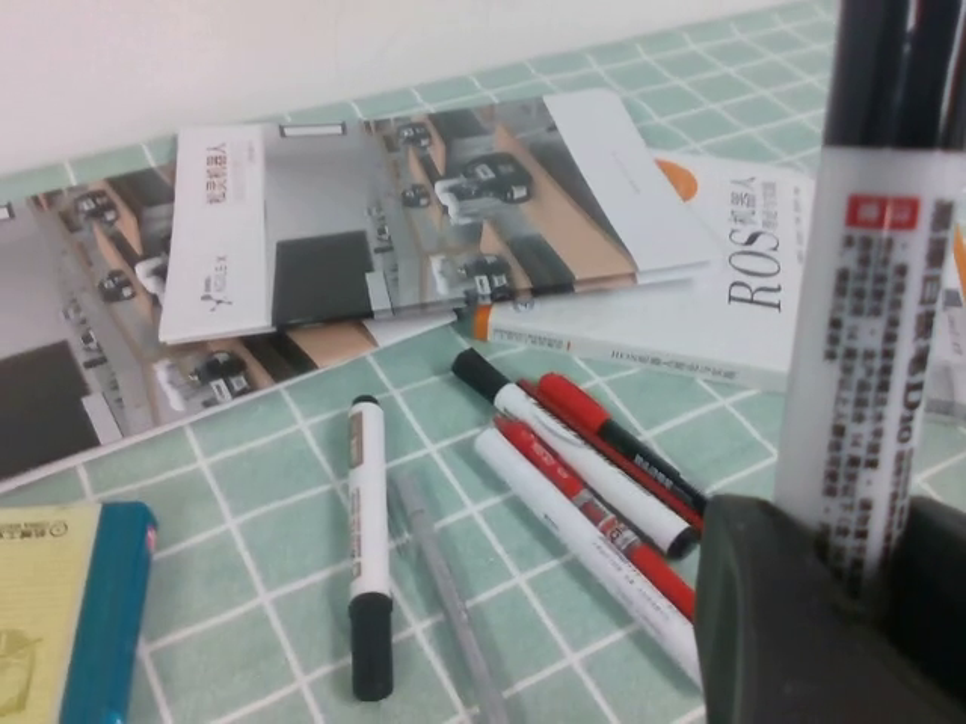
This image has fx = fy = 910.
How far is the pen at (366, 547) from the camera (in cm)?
36.9
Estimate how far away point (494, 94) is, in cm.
64.8
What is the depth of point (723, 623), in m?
0.10
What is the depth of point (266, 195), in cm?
52.4
